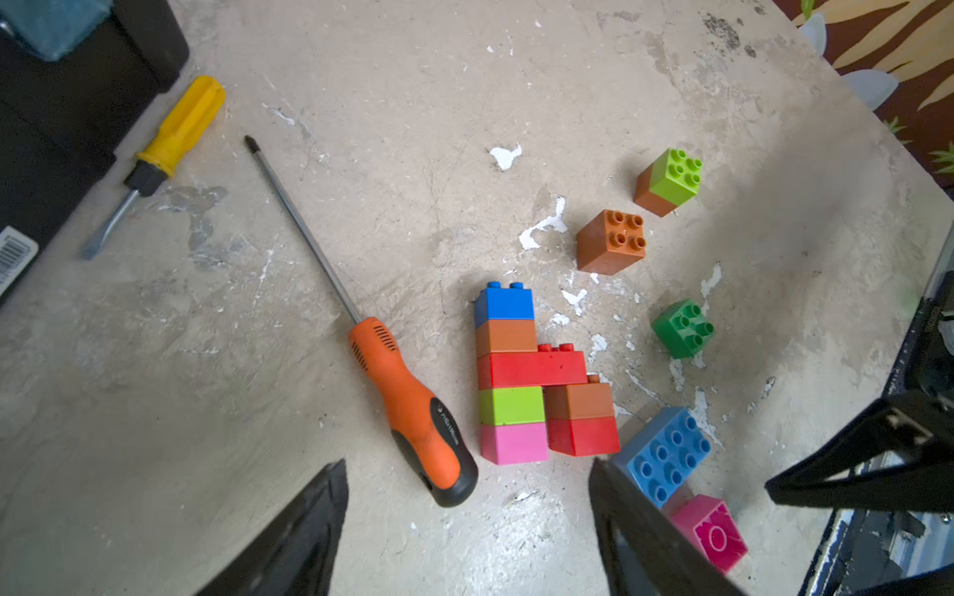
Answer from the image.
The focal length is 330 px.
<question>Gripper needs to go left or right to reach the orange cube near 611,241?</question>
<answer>right</answer>
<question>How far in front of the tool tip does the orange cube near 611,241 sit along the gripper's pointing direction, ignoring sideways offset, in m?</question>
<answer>0.163 m</answer>
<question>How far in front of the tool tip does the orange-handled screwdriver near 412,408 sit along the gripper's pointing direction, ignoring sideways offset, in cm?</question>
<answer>7.4 cm</answer>
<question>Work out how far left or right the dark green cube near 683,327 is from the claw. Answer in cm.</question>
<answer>right: 15.9 cm</answer>
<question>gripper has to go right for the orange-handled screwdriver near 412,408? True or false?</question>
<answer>false</answer>
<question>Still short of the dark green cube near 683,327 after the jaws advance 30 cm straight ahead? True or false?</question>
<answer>false</answer>
